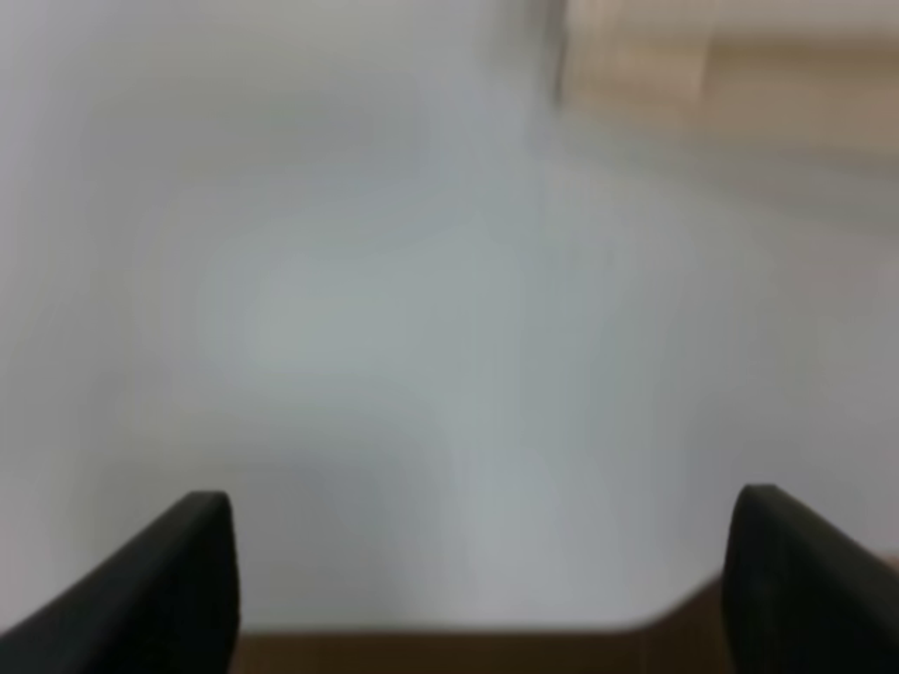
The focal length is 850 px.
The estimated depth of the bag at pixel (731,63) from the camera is 33.0 centimetres.
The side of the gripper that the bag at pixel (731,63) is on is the right.
